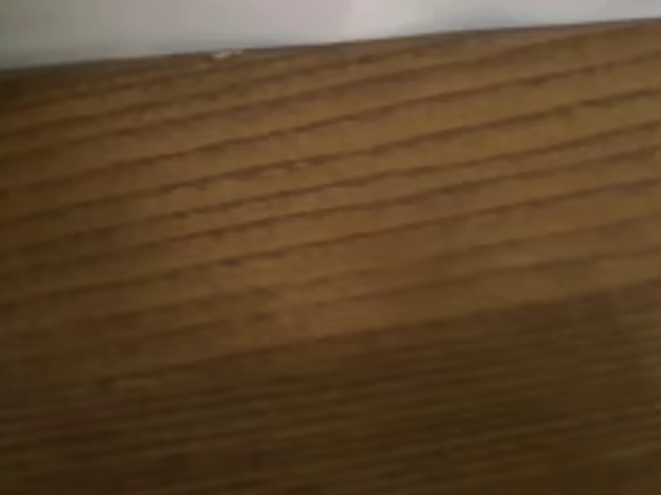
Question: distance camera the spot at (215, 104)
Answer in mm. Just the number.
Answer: 253

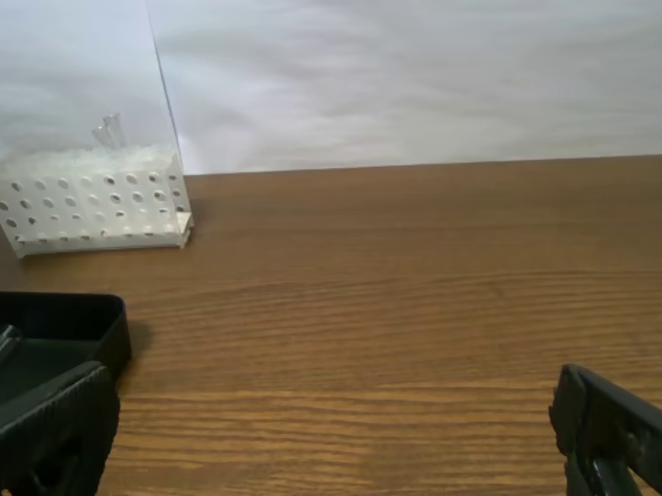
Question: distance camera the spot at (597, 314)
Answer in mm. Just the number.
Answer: 356

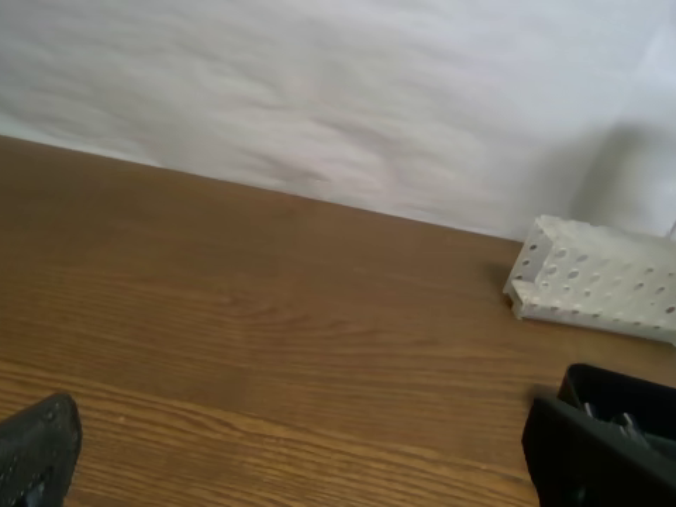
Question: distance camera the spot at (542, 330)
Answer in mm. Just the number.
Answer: 473

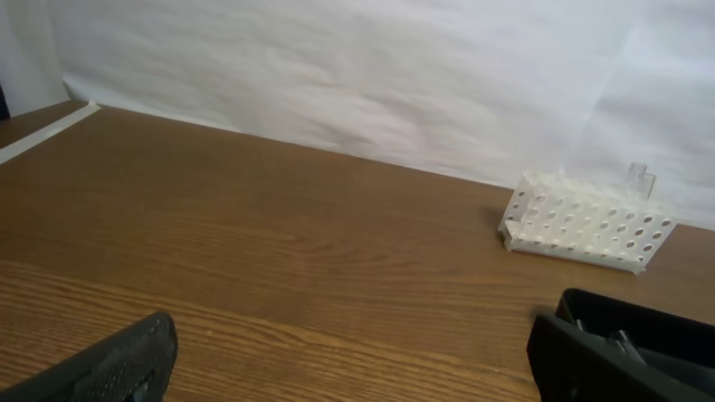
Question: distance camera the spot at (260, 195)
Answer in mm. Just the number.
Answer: 478

